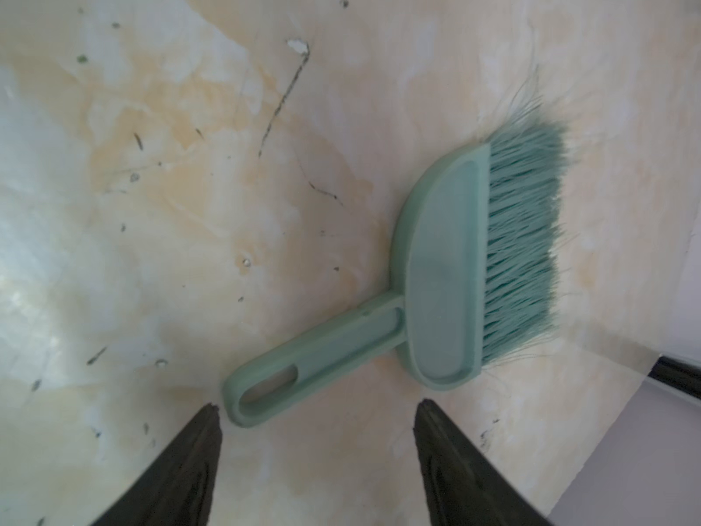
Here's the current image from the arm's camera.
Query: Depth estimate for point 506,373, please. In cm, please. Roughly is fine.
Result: roughly 23 centimeters
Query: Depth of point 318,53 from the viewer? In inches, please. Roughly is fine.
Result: roughly 4 inches
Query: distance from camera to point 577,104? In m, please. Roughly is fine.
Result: roughly 0.19 meters
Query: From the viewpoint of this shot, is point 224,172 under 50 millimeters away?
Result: no
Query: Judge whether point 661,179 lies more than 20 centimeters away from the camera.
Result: yes
